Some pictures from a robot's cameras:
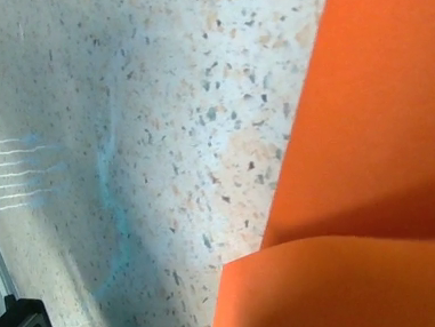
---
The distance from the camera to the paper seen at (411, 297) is 0.060 metres.
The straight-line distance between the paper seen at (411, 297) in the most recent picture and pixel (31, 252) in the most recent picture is 0.356 metres.
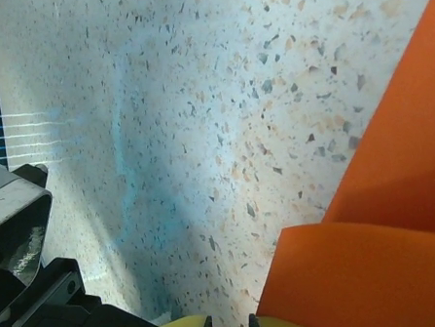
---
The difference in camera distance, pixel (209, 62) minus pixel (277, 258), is 0.036 metres.
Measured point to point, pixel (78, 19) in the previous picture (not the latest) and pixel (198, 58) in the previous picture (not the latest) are 0.090 metres apart.
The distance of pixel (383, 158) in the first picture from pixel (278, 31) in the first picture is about 0.036 metres.
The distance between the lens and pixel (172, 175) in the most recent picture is 0.147 metres.
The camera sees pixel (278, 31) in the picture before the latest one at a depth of 0.089 metres.
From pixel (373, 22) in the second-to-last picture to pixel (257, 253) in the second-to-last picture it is 0.045 metres.
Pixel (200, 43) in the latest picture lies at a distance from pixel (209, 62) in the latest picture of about 0.008 metres.
